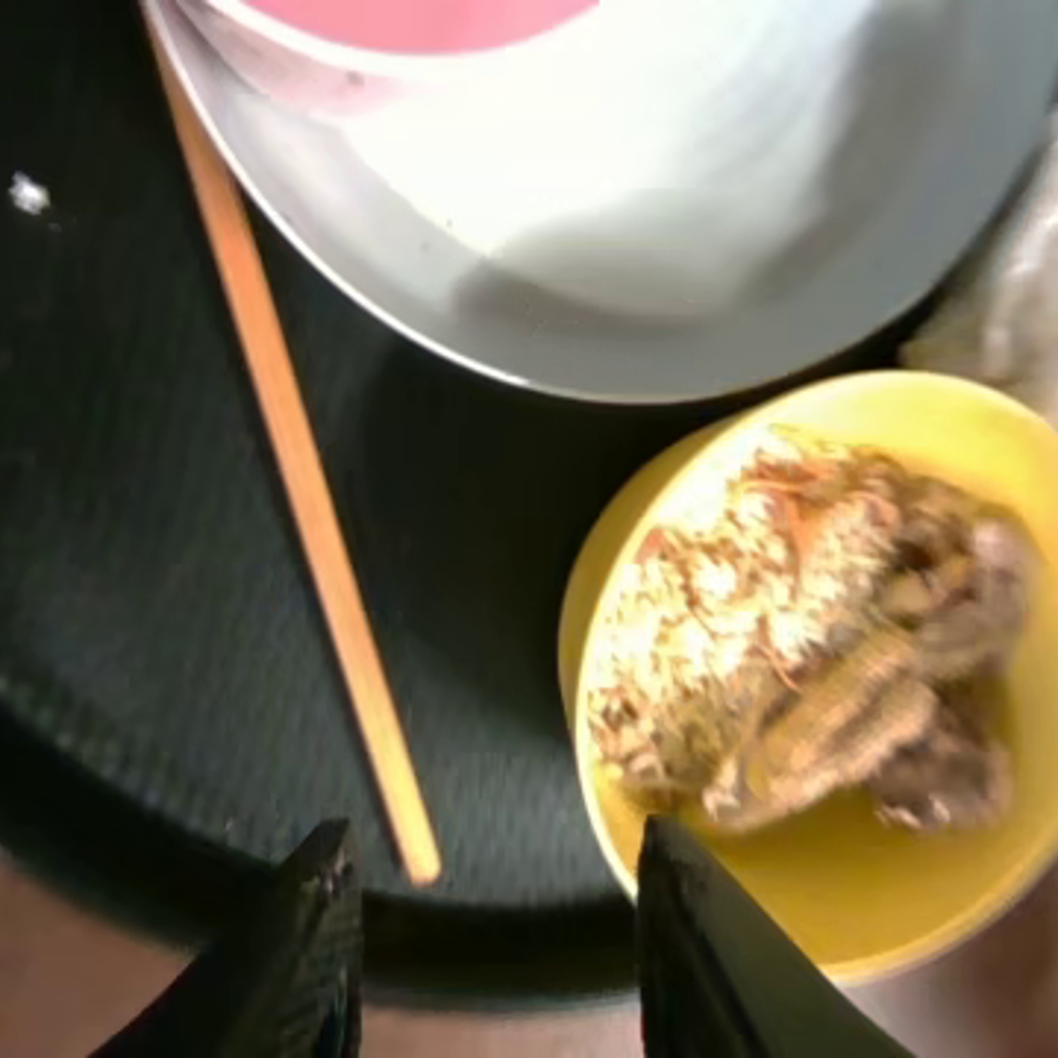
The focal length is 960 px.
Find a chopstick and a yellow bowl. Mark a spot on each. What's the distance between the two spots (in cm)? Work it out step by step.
Chopstick: pixel (227, 224), depth ≈ 17.5 cm
Yellow bowl: pixel (874, 894), depth ≈ 20.2 cm
Offset in the image plane ≈ 18.6 cm
Depth offset = 20.2 − 17.5 = 2.7 cm
Straight-line distance = √(offset in the image plane² + depth offset²) = √(18.6² + 2.7²) = 18.8 cm
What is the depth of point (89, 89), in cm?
16.9
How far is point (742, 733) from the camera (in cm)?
20.7
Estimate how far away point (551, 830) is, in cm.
22.0
